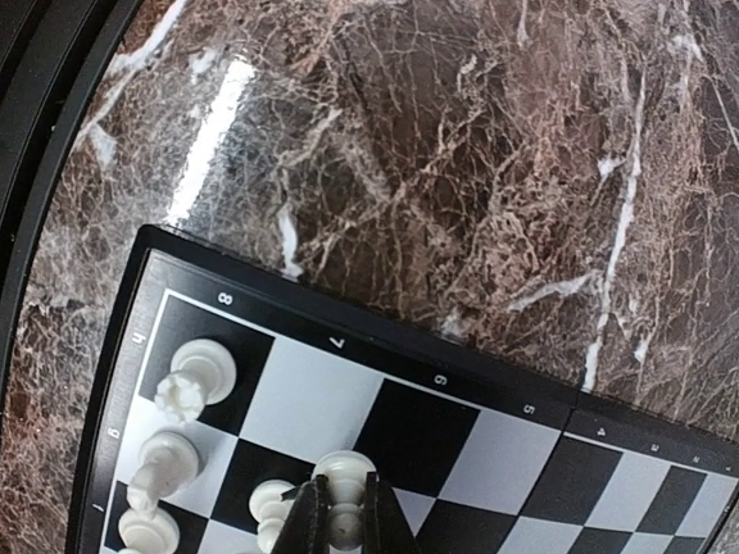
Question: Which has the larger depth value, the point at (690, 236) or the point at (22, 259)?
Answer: The point at (690, 236).

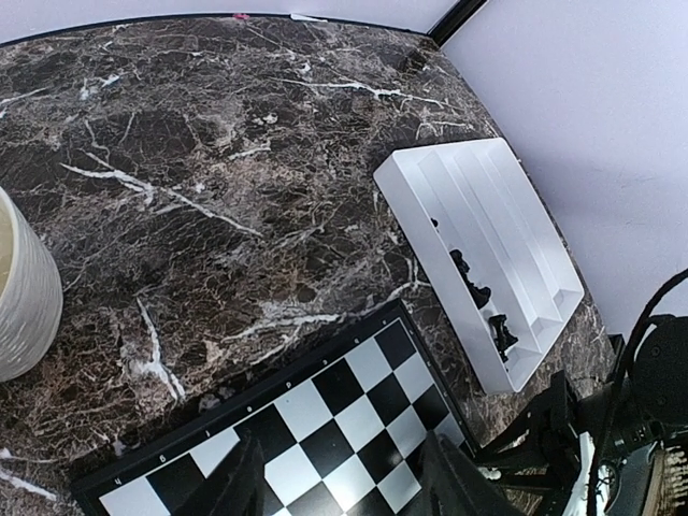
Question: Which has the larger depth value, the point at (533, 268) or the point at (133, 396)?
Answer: The point at (533, 268).

